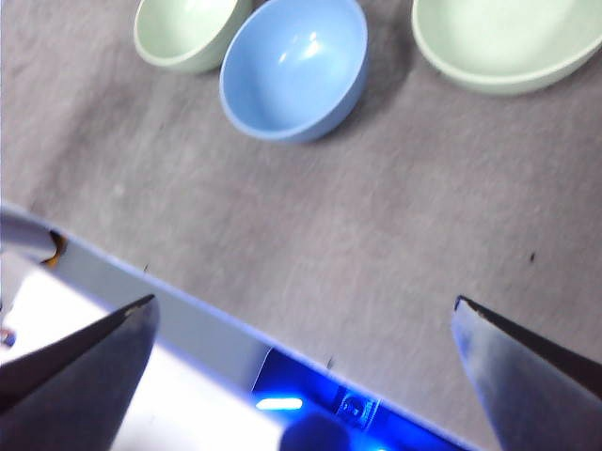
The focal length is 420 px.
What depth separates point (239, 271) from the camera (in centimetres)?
38.9

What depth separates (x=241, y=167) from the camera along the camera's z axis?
41.9 cm

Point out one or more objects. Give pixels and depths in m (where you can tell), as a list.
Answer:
- blue light (281, 401)
- blue bowl (293, 67): 0.413 m

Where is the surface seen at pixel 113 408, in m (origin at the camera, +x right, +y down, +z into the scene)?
(-0.047, 0.045, 0.103)

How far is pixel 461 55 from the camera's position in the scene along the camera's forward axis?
0.337 metres

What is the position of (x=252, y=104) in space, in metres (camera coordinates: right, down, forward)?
(-0.052, -0.111, 0.394)

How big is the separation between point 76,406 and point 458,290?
26.8 cm

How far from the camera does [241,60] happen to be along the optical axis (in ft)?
1.308

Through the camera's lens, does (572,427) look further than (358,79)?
No

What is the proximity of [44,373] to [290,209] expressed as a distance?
0.305 meters

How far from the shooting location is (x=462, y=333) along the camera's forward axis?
0.126m

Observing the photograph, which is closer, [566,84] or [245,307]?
[566,84]

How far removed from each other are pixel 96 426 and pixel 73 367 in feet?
0.061

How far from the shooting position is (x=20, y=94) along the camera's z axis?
0.625m

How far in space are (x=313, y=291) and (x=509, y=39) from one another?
0.253 meters

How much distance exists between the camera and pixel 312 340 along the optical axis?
0.343 meters

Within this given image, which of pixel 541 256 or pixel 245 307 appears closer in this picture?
pixel 541 256

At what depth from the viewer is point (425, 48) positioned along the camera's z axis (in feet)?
1.002
